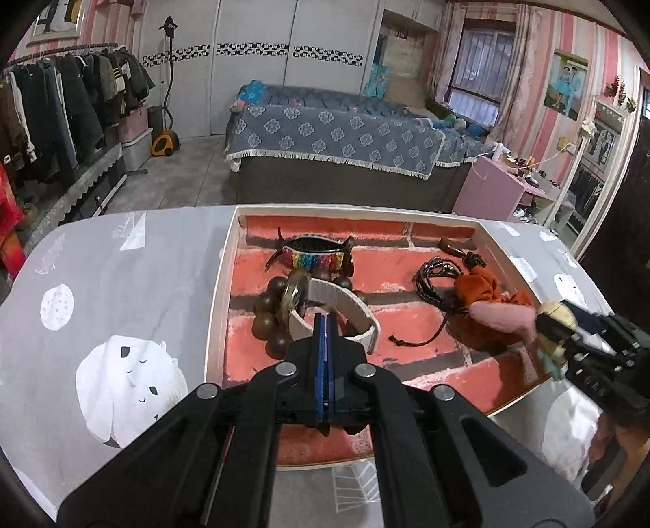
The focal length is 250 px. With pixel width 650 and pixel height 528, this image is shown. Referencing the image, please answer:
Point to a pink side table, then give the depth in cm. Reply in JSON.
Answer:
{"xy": [504, 191], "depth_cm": 138.6}

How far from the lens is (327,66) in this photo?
2.511 m

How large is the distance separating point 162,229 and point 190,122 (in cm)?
324.7

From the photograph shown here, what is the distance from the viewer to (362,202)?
1.671 metres

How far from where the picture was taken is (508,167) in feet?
4.677

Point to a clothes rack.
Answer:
[61, 114]

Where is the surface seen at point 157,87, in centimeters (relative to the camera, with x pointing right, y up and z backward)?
(-199.6, 204.7, -197.1)

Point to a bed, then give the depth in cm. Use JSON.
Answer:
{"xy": [337, 138], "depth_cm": 129.2}

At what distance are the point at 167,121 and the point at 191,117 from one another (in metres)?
0.347

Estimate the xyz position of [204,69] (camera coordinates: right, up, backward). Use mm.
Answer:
(-1456, 2296, -2137)

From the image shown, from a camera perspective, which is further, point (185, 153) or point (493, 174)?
point (185, 153)

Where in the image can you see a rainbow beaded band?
[313, 258]

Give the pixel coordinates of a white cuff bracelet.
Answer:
(345, 309)

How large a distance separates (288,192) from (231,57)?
231.1 centimetres

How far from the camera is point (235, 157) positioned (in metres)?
1.175

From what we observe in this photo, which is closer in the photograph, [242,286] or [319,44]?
[242,286]

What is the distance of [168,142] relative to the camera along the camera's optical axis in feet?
7.155

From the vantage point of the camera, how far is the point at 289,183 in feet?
4.718

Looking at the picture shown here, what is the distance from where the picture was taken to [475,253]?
0.317 metres

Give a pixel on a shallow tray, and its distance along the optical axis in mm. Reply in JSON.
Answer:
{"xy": [226, 261], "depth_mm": 208}

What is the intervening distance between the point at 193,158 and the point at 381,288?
2685mm

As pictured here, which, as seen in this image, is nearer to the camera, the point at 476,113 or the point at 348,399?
the point at 348,399

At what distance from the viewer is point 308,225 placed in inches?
11.16
